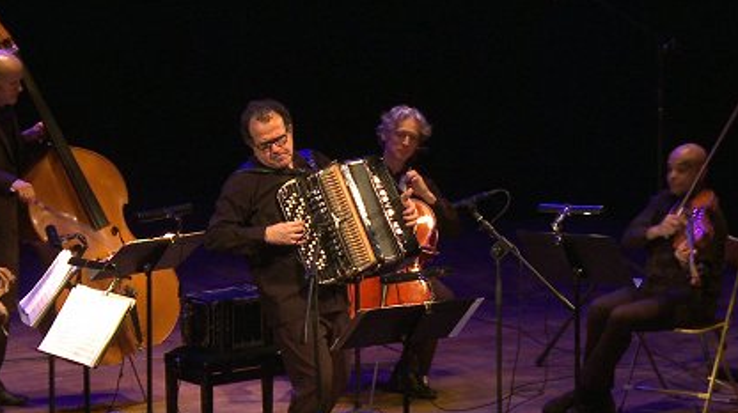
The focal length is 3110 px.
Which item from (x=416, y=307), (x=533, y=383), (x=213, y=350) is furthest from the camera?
(x=533, y=383)

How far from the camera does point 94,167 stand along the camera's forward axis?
55.5 feet

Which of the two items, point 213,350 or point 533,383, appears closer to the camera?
point 213,350

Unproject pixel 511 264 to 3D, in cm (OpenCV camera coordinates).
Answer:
(116, 48, 2535)

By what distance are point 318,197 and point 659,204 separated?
12.5ft

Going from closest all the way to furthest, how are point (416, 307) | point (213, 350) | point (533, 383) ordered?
point (416, 307), point (213, 350), point (533, 383)

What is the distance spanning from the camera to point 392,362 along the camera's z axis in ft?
63.4

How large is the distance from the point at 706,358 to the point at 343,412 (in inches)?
104

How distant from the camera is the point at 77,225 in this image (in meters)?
16.6

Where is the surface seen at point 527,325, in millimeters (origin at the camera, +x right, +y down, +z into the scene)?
(1082, 810, 21205)

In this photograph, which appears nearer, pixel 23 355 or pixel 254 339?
pixel 254 339

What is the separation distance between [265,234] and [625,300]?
386 centimetres

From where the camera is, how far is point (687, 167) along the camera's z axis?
16.8 m

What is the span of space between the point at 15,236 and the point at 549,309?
631cm

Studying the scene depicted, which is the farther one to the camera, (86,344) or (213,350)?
(213,350)

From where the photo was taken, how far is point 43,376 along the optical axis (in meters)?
18.5

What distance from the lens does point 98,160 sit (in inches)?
668

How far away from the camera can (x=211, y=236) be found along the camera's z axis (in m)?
13.8

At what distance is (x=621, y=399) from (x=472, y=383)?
1069 millimetres

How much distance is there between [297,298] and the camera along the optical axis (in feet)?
45.4

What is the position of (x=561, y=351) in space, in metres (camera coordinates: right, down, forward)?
(1.22, 0.93, 19.80)

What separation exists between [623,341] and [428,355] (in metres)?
1.47

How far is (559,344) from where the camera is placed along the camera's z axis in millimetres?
20191
